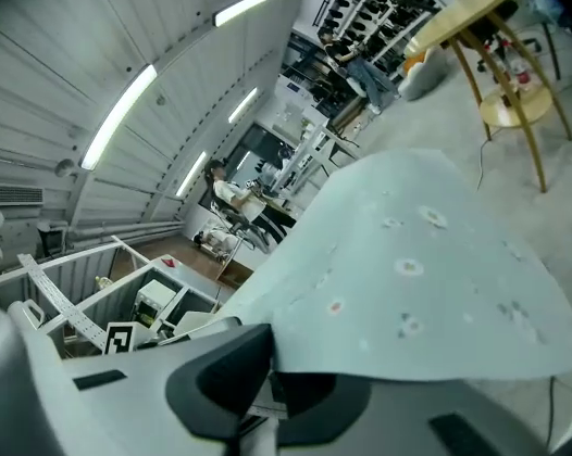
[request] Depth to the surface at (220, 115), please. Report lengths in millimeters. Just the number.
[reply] 3225
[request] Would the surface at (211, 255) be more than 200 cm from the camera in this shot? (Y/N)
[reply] Y
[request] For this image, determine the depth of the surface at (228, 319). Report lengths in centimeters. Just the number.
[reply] 16.4
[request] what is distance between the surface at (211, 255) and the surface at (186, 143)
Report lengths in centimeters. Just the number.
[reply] 308.2
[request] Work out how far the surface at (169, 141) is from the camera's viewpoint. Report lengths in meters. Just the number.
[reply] 2.468
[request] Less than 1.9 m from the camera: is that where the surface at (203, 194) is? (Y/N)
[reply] N
